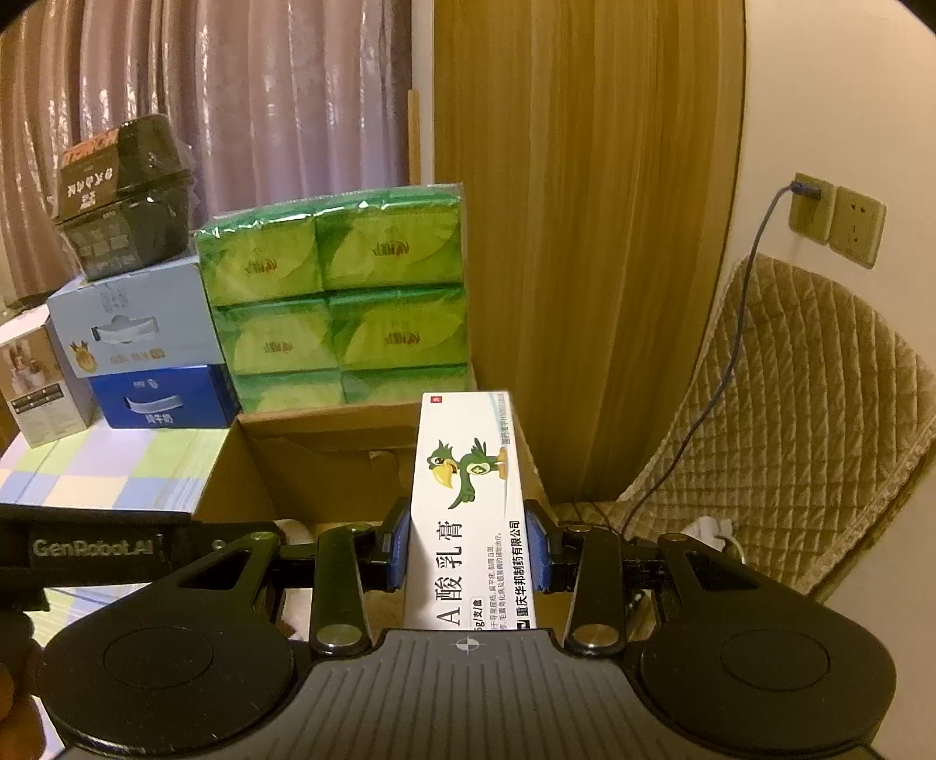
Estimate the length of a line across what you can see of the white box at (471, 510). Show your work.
Physical span ≈ 3.5 cm
Opposite edges: (411, 512), (523, 510)
Span in the image = sqrt((523 - 411)^2 + (512 - 510)^2) = 112 px
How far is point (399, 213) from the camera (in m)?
0.360
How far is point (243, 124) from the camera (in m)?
1.077
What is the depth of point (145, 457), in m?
0.448
